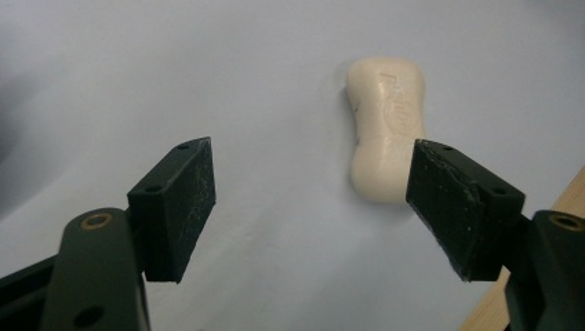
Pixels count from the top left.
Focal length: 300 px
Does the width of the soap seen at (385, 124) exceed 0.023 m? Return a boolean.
true
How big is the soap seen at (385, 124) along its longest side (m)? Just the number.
0.088
